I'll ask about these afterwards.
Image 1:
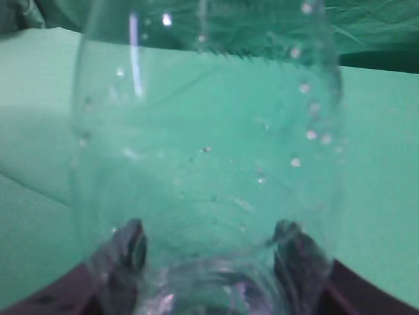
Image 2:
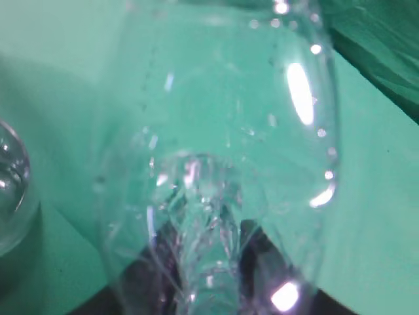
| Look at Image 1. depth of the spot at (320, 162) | 245 millimeters. |
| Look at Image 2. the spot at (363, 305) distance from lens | 285 millimeters. |
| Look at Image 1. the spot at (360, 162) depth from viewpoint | 238 millimeters. |
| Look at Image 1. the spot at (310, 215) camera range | 201 millimeters. |
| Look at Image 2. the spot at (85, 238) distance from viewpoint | 251 millimeters. |
